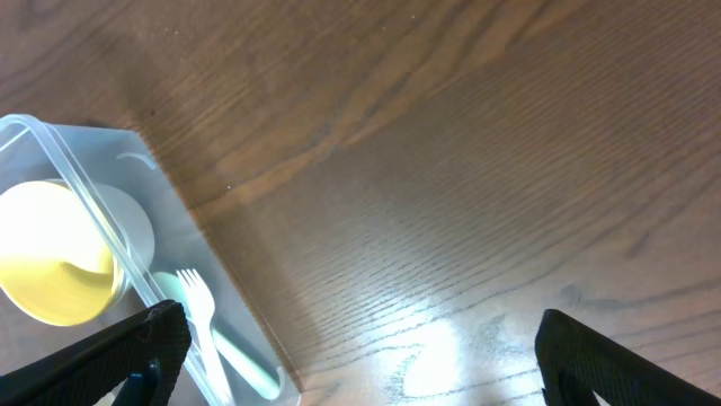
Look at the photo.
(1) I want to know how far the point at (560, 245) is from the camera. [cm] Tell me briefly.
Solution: The depth is 27.7 cm.
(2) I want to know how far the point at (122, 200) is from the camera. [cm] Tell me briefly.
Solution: The depth is 31.6 cm.
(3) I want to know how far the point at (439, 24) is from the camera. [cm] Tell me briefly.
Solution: The depth is 26.4 cm.
